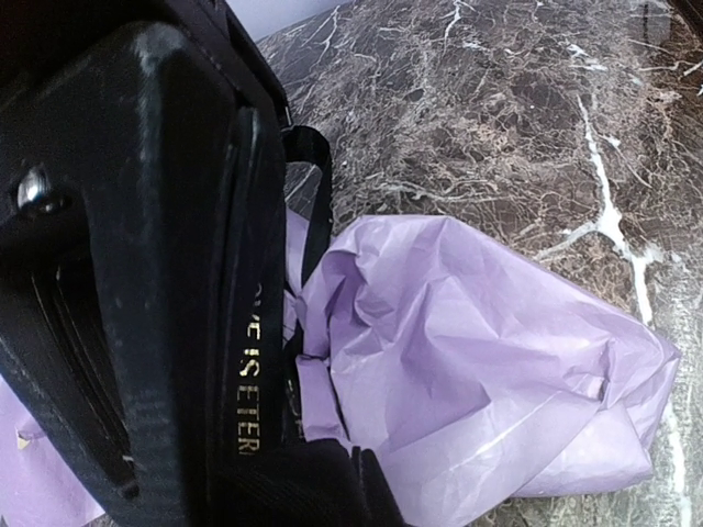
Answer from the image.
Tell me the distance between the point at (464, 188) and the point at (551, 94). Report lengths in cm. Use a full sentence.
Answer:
Measured in 3D, the distance from the point at (464, 188) to the point at (551, 94) is 9.7cm.
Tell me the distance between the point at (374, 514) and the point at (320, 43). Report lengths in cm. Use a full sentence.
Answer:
Measured in 3D, the distance from the point at (374, 514) to the point at (320, 43) is 48.4cm.
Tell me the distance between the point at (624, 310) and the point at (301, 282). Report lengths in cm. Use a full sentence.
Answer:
Measured in 3D, the distance from the point at (624, 310) to the point at (301, 282) is 14.5cm.
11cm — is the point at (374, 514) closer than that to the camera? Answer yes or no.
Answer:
Yes.
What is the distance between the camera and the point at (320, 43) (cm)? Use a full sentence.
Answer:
The point at (320, 43) sits 41.7cm from the camera.
